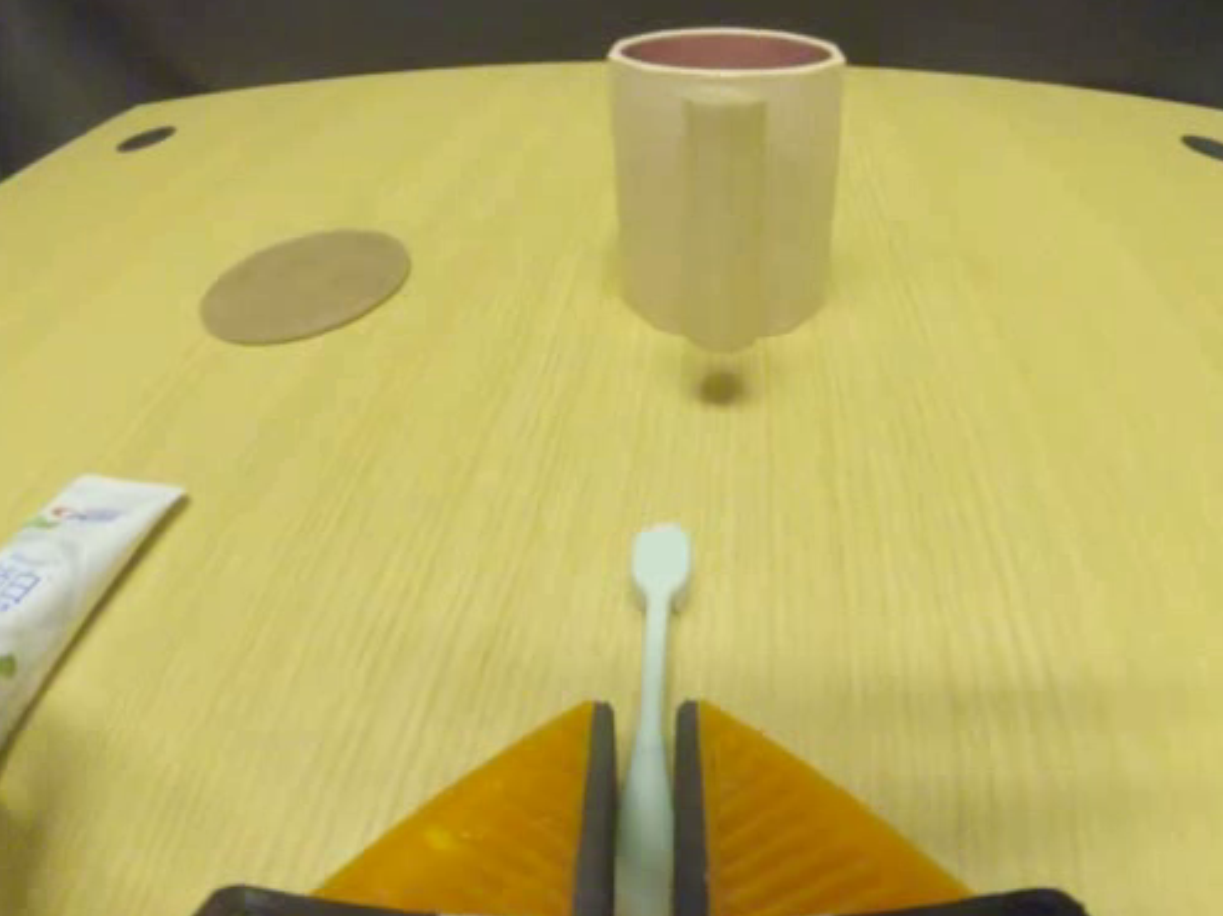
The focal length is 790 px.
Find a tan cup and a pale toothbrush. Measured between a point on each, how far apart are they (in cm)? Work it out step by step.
Tan cup: pixel (726, 179), depth ≈ 19.3 cm
Pale toothbrush: pixel (657, 590), depth ≈ 17.9 cm
Gap across the image ≈ 11.4 cm
Depth gap = 19.3 - 17.9 = 1.4 cm
Total distance = √(gap across the image² + depth gap²) = √(11.4² + 1.4²) = 11.5 cm
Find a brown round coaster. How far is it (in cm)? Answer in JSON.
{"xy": [305, 285], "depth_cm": 31.2}
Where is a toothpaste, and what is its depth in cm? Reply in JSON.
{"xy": [38, 612], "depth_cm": 15.8}
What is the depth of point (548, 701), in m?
0.16
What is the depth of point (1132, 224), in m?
0.34
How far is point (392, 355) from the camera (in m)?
0.27
